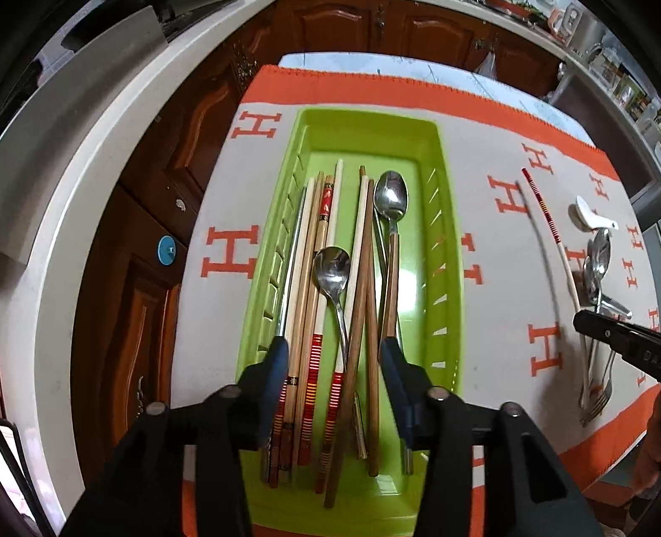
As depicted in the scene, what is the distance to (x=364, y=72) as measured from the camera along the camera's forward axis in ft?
0.993

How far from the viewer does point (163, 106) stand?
21.4 cm

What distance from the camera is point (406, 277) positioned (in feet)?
0.597

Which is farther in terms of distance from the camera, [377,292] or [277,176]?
[277,176]

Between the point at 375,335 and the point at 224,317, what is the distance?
4.21 inches

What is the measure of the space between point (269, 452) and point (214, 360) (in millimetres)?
76

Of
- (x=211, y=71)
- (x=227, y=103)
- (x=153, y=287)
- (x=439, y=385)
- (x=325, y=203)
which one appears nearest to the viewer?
(x=439, y=385)

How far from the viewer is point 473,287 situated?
181 millimetres

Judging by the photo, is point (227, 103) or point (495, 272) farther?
point (227, 103)

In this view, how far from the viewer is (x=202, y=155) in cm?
34.6

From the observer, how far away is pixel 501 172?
0.223 m

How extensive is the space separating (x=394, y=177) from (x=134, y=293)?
0.288 metres

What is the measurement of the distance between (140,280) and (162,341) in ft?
0.294

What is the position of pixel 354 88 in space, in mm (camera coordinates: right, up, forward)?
(30, 228, 269)

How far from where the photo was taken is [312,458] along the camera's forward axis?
136 millimetres

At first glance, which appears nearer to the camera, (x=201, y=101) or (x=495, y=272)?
(x=495, y=272)

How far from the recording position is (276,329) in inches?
6.53

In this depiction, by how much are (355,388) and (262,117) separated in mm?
279

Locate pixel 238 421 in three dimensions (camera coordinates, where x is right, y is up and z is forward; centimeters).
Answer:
(-3.0, -4.8, 6.8)

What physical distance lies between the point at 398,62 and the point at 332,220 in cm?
35.5

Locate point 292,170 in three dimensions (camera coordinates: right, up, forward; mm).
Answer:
(-28, 72, 181)

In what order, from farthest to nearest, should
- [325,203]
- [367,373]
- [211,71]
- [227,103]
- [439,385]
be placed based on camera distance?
[227,103], [211,71], [325,203], [367,373], [439,385]

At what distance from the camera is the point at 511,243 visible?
0.194m
